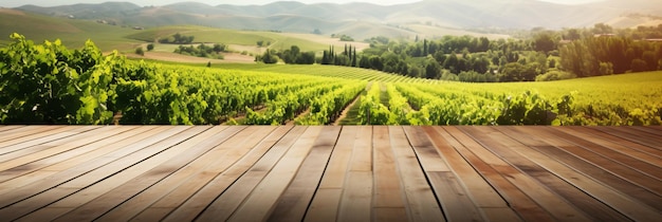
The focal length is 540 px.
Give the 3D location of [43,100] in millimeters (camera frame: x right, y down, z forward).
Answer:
(-2538, -89, 4793)

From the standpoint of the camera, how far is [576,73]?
32.0 meters

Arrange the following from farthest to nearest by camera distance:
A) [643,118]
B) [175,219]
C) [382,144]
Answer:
[643,118], [382,144], [175,219]

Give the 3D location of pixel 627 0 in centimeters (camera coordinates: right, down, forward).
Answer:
(1554, -579, 2841)

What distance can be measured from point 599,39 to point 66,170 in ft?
101

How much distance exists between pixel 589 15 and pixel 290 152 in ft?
154

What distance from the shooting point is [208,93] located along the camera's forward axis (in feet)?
39.0

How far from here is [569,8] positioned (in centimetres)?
6875

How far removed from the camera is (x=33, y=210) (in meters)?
1.62

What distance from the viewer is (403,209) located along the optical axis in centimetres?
161

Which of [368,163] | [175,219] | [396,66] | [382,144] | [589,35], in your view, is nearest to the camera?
[175,219]

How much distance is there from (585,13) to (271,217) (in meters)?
52.4

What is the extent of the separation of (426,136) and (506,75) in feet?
146

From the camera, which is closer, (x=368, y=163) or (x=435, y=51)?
(x=368, y=163)

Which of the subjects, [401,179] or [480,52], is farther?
[480,52]

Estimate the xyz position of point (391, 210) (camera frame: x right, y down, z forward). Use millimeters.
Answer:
(179, 294, 1594)

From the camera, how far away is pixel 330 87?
23.1 metres

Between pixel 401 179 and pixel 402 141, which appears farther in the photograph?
pixel 402 141

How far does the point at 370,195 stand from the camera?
1799mm

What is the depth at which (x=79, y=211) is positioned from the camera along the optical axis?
1.61 m

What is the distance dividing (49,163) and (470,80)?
50636 millimetres

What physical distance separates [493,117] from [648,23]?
19463mm

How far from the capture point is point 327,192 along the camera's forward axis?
183 cm
